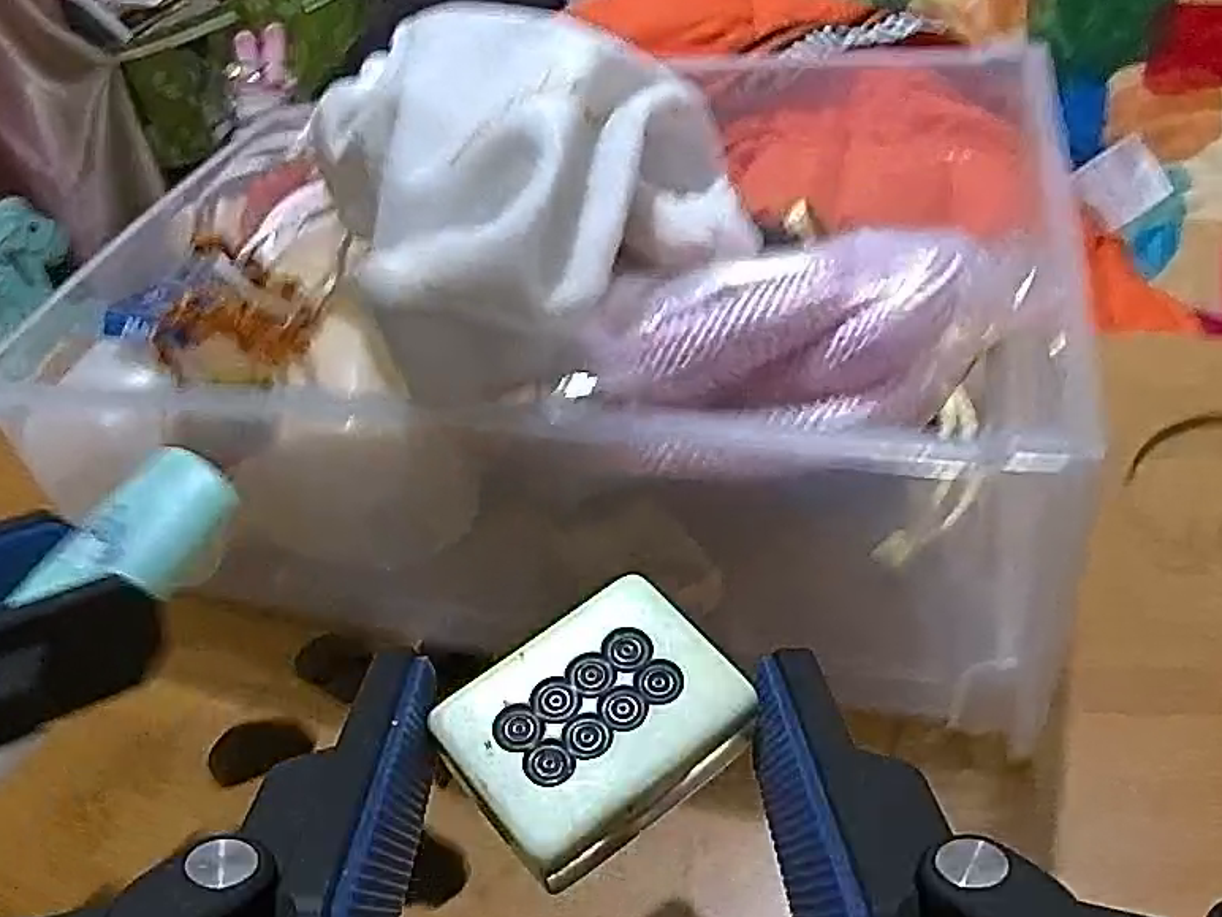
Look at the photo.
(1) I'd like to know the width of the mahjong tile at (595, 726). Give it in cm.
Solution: about 3.4 cm
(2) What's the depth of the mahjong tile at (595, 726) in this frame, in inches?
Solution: about 4.3 in
